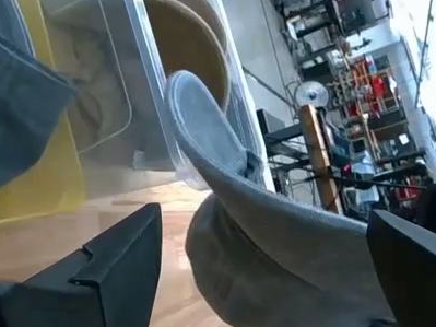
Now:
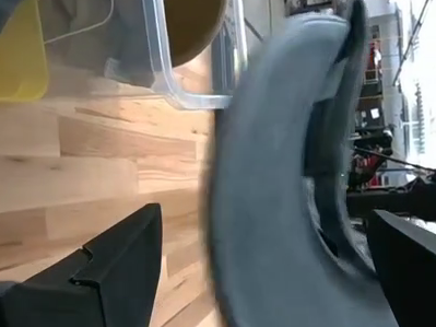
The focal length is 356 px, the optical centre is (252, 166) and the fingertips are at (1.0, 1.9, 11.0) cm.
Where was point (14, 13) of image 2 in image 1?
[52, 136]
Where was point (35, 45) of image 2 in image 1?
[71, 157]
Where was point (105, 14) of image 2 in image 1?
[126, 116]
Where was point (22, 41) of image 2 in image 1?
[60, 156]
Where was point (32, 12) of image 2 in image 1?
[66, 131]
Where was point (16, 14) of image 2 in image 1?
[54, 136]
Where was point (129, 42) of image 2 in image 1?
[149, 134]
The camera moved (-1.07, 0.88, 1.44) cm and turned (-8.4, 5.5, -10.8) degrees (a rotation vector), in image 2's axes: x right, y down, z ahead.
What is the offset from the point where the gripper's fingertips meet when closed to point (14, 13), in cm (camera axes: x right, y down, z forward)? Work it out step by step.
In image 1: (52, 136)
Lens distortion: small, but the parallax is too slight for a reliable depth
Depth by eye ≈ 23.3 cm
Right of the camera ≈ -15.8 cm
Down from the camera ≈ -10.1 cm
Offset = (right, down, depth) − fingertips = (-15.8, -10.1, 23.3) − (1.0, 1.9, 11.0) = (-16.8, -12.0, 12.3) cm
Would closing now pinch that exact spot? no
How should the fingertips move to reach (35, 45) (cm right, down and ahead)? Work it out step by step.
In image 1: (71, 157)
Lens distortion: small, but the parallax is too slight for a reliable depth
Depth by eye ≈ 23.2 cm
Right of the camera ≈ -14.4 cm
Down from the camera ≈ -8.0 cm
Offset = (right, down, depth) − fingertips = (-14.4, -8.0, 23.2) − (1.0, 1.9, 11.0) = (-15.4, -9.9, 12.2) cm
Would closing now pinch that exact spot? no
